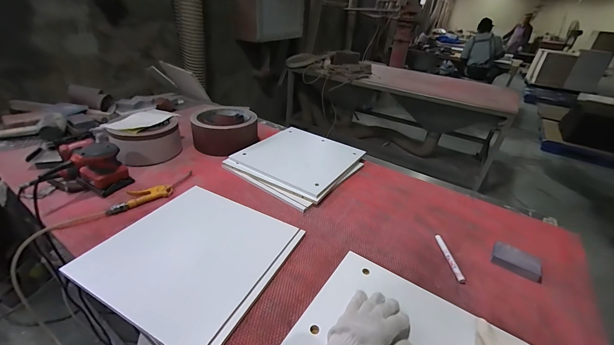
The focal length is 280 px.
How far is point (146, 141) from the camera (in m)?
1.000
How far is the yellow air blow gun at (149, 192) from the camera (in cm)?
84.0
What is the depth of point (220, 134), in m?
1.135
